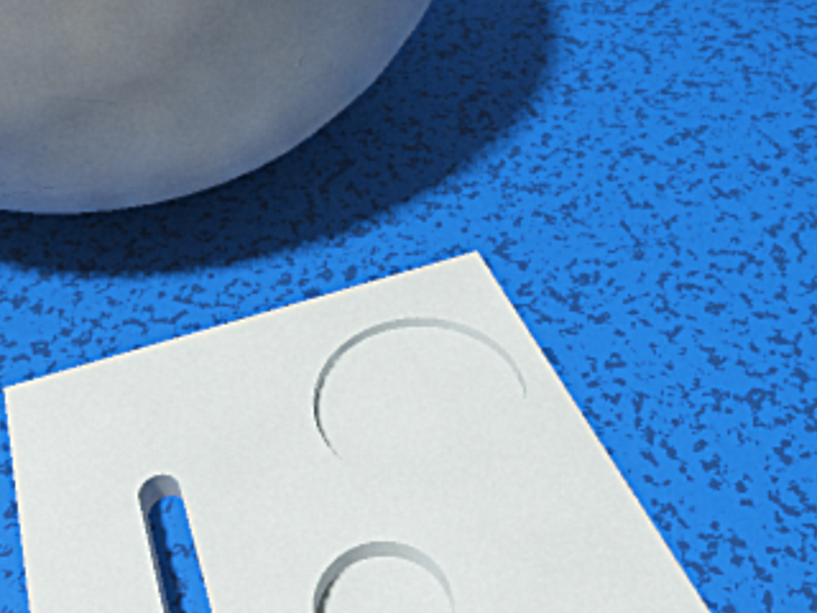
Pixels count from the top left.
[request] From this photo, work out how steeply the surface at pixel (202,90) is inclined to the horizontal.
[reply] approx. 78 degrees
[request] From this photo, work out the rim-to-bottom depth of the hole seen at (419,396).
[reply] approx. 0.003 m
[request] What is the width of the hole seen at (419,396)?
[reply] approx. 0.045 m
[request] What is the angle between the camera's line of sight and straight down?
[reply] approx. 43 degrees
